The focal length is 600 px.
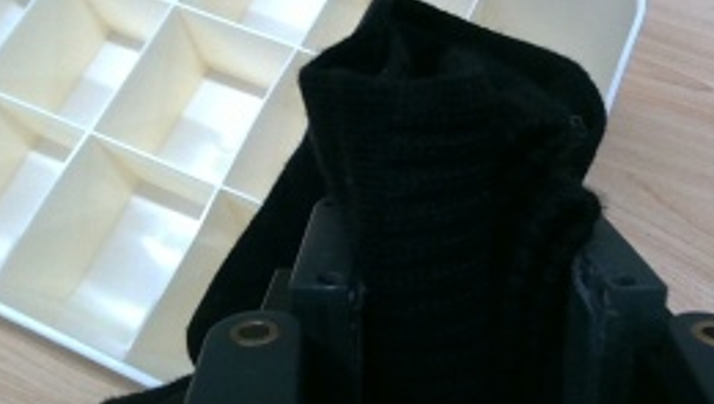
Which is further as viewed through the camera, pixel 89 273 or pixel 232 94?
pixel 232 94

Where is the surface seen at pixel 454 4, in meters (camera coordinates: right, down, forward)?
(0.043, -0.087, 0.259)

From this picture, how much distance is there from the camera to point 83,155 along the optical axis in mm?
232

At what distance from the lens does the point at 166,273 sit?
25.9 centimetres

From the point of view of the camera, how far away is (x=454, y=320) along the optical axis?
0.077 metres

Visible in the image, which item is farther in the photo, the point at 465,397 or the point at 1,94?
the point at 1,94

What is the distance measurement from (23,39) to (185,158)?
0.266 feet

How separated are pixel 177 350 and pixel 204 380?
0.607 ft

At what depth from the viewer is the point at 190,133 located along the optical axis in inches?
11.02

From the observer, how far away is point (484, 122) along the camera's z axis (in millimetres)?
76

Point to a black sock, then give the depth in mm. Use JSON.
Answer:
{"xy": [454, 210], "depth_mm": 77}

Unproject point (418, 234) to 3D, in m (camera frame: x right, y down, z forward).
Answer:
(0.008, 0.004, 0.077)

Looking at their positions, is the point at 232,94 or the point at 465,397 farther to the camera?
the point at 232,94

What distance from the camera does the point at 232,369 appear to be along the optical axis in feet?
0.215

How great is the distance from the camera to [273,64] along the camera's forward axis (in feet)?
0.832

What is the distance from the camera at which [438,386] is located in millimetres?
78

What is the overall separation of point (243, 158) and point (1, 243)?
4.87 inches

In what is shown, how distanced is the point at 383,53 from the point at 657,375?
6.0cm
